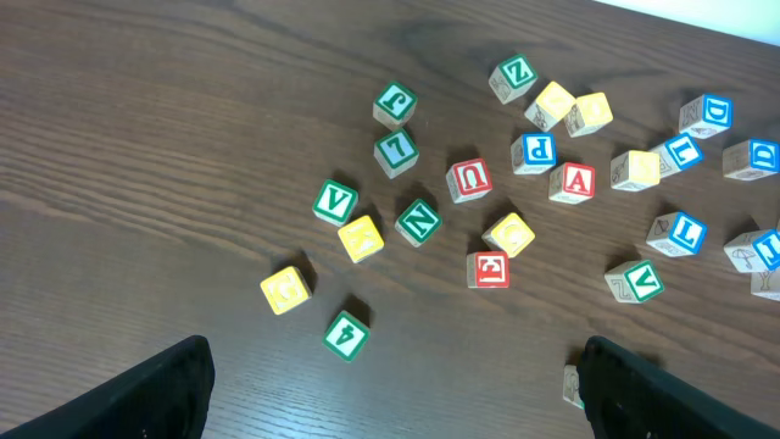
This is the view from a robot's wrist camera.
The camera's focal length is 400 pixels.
Suppose the gripper slides to the right. Is it moving away from the pale yellow-faced cube located at column 358, row 233? Answer yes or no. -> yes
To bring the pale yellow-faced cube located at column 358, row 233 to the yellow cube located at column 507, row 237, should the robot move it toward the left or the right side of the image? -> right
